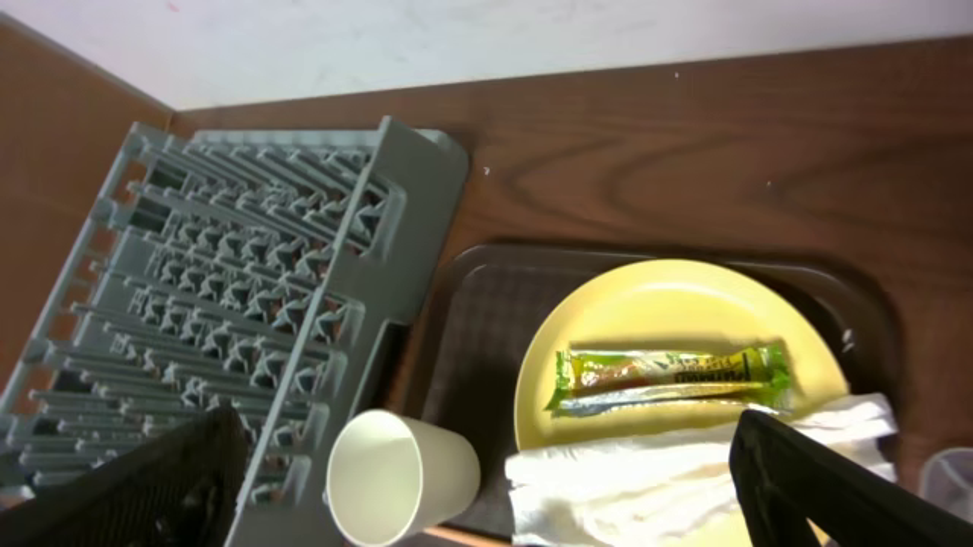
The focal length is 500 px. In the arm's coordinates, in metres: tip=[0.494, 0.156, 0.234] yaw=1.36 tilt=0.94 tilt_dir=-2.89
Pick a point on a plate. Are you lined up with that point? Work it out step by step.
Plate: at (663, 304)
Spot straight below the gripper: (688, 463)
Error right in the image ≈ -0.007 m
Error up in the image ≈ 0.096 m
Image right, in the arm's axes = (cos(yaw), sin(yaw)) = (cos(1.36), sin(1.36)) = (0.209, 0.978)
Image up, in the arm's axes = (-sin(yaw), cos(yaw)) = (-0.978, 0.209)
Move = error right * image right + error up * image up = -0.007 * (0.209, 0.978) + 0.096 * (-0.978, 0.209) = (-0.095, 0.013) m
Target = tip + move = (0.494, 0.156) + (-0.095, 0.013) = (0.399, 0.169) m
Length of the move = sqrt((-0.095)^2 + 0.013^2) = 0.096 m
Lined up (within 0.02 m)? 0.096 >= 0.02, so no
